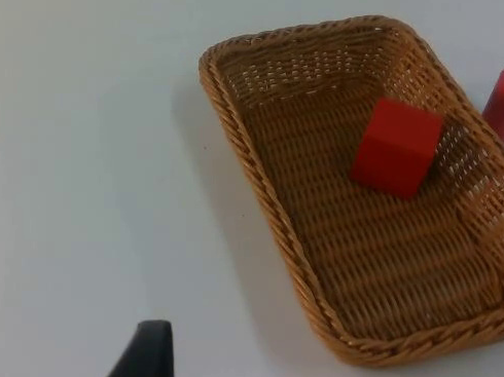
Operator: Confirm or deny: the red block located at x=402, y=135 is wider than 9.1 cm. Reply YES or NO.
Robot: NO
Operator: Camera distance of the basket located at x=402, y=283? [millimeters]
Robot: 440 mm
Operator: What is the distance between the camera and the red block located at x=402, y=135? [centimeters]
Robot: 46.0 cm
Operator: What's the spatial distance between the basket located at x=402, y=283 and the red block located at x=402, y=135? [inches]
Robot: 4.2 in
